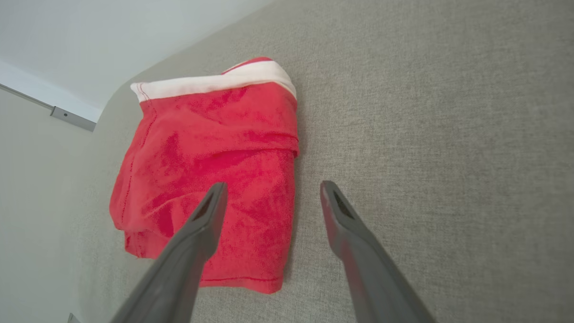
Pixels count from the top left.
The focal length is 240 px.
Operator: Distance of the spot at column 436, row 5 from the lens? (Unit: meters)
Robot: 0.178 m.
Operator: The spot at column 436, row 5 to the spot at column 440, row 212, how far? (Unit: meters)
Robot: 0.153 m.
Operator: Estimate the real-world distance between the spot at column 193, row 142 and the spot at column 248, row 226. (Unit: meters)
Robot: 0.083 m.
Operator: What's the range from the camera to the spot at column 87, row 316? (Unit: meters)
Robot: 0.301 m.
